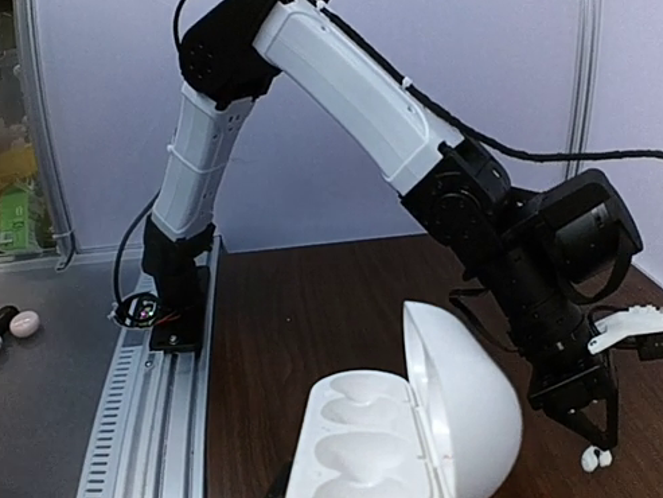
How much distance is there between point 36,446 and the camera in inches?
15.41

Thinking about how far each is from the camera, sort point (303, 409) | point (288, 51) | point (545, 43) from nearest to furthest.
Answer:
point (288, 51) → point (303, 409) → point (545, 43)

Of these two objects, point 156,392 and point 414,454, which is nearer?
point 414,454

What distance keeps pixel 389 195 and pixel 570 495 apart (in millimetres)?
605

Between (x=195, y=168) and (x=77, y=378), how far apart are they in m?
0.298

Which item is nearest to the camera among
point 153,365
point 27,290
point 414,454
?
point 414,454

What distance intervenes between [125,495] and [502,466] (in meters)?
0.410

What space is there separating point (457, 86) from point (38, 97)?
0.732m

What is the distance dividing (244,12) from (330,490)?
351 mm

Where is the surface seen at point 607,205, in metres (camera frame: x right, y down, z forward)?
(0.188, -0.029, 0.272)

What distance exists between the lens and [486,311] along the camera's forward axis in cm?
60.1

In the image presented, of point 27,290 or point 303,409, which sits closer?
point 303,409

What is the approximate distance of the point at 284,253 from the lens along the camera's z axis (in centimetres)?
76.3

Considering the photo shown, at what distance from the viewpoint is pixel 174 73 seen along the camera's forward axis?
0.670 m

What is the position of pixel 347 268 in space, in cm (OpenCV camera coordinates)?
(2.5, 3.0, 71.3)

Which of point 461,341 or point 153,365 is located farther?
point 153,365

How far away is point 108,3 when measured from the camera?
594mm

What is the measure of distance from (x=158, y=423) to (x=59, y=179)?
50.7cm

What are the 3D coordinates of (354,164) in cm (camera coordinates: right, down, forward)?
(4.0, -14.8, 79.3)

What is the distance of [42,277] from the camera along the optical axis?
0.698 meters

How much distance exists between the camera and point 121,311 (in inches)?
23.96

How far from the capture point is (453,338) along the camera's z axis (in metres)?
0.083

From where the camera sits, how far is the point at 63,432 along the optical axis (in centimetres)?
41.3
